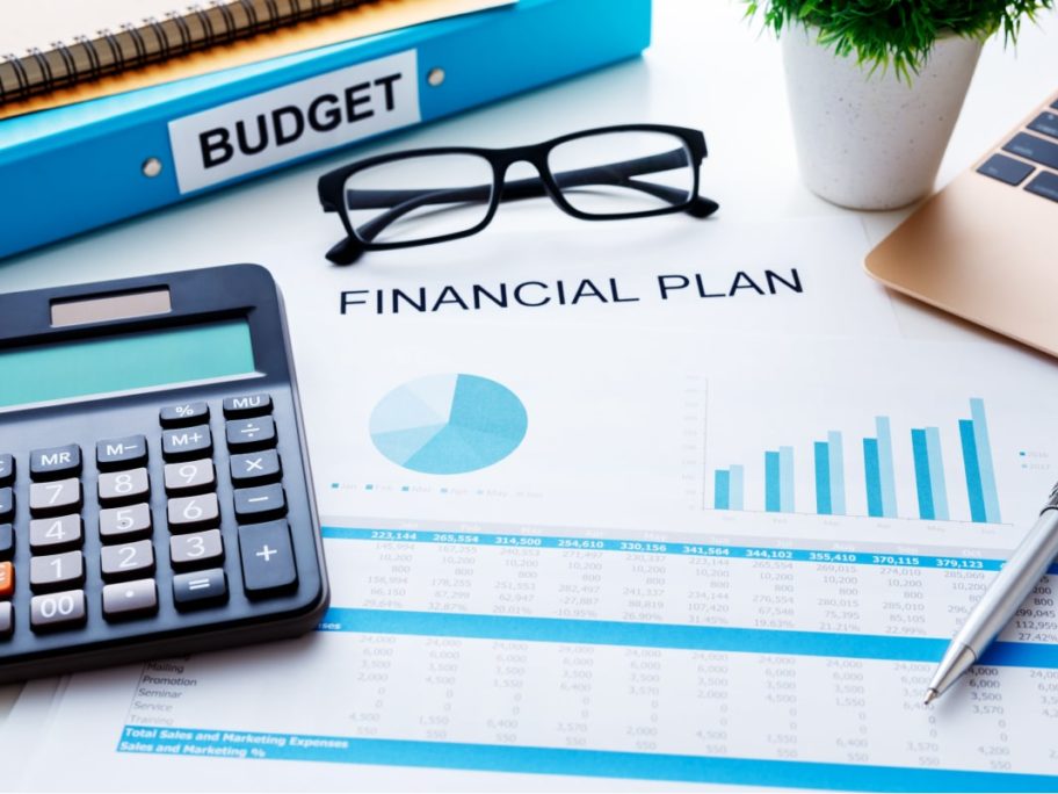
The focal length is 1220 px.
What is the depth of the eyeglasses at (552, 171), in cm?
67.5
